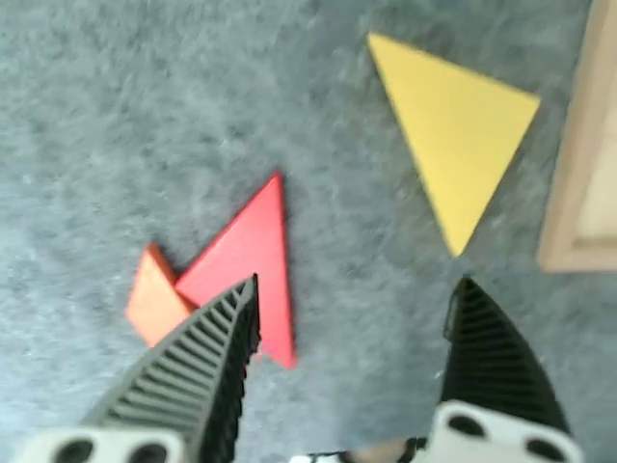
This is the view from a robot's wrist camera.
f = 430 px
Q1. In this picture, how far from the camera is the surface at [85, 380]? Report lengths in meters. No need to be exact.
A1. It's roughly 0.22 meters from the lens.

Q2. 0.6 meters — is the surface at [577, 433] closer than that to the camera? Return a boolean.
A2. true

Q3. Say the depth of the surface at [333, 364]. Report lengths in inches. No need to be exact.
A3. It's about 9 inches away.

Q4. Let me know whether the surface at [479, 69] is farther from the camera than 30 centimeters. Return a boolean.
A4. false

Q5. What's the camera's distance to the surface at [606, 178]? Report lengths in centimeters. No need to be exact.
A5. 18 centimeters or so.

